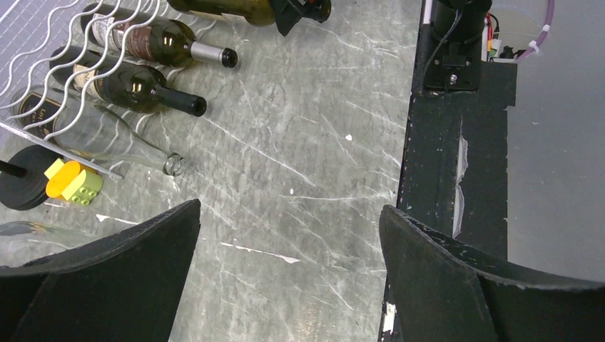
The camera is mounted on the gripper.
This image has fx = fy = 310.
| the bottle located at (163, 43) offset from the gripper tips along pointing direction | 37 centimetres. |
| the bottle located at (163, 43) left/right of gripper | Left. |
